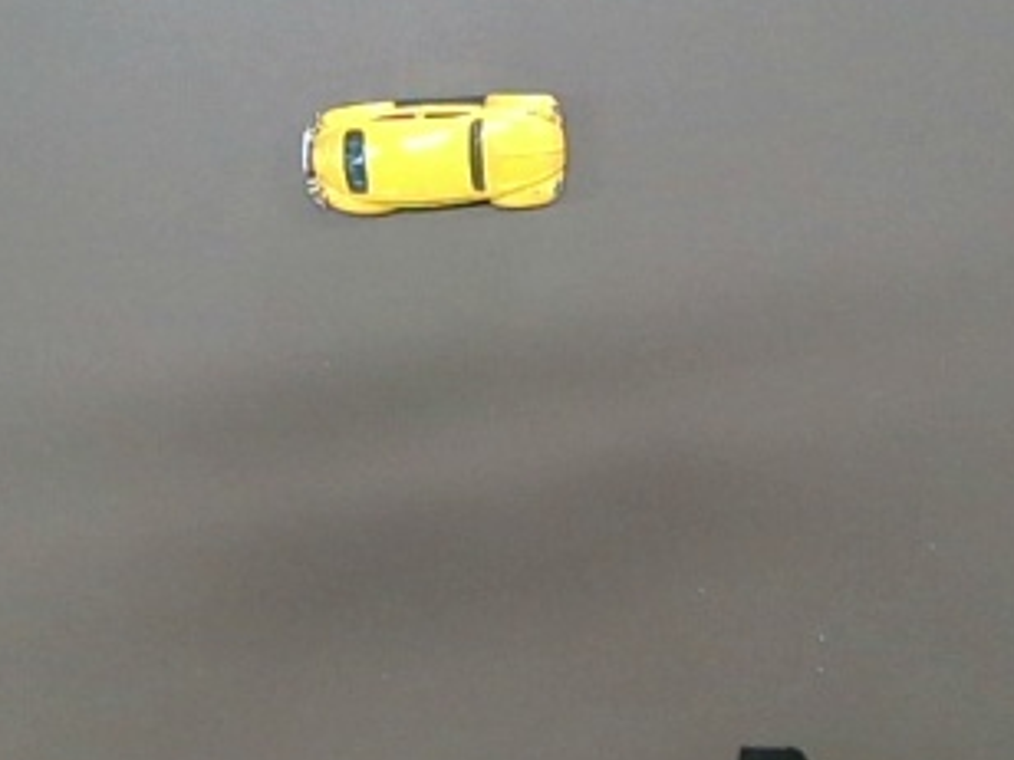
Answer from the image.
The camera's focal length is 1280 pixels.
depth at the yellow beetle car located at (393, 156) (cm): 52.1
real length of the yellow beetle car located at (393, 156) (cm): 10.9
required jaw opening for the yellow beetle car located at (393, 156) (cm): 4.4
